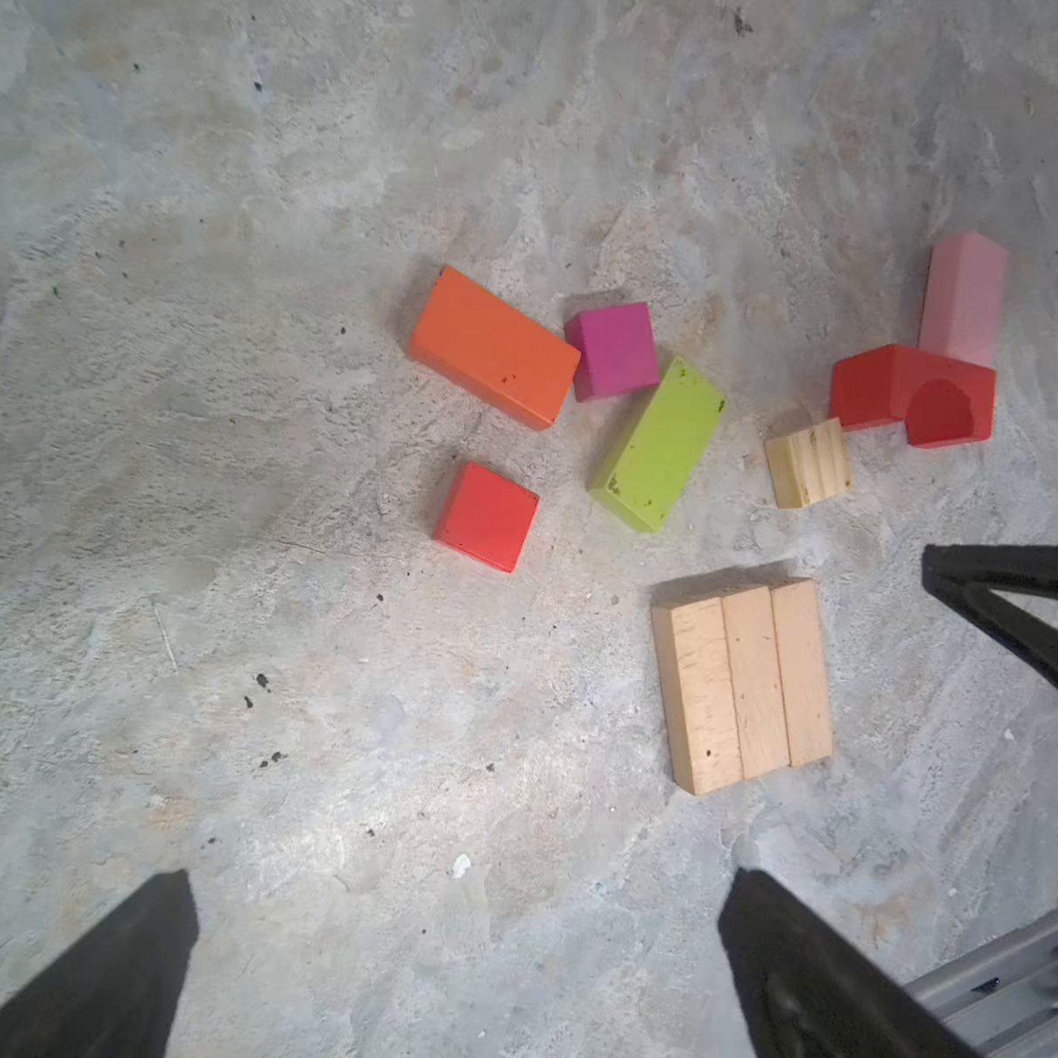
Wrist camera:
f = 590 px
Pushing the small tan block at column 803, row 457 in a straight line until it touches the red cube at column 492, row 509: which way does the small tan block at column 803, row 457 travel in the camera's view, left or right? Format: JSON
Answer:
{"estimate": "left"}
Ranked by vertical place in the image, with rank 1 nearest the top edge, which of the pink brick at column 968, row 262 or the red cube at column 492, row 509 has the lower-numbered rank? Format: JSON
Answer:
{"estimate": "the pink brick"}
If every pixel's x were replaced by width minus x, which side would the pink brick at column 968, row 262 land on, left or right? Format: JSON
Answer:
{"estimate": "left"}
